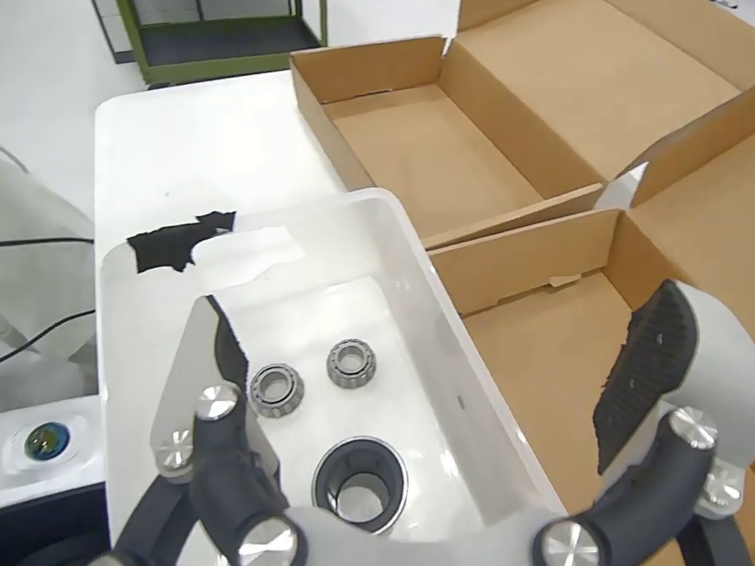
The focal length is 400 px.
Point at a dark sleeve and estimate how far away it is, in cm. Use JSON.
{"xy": [359, 483], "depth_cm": 27.6}
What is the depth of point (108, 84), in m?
1.42
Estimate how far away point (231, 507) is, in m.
0.07
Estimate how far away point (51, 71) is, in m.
1.43
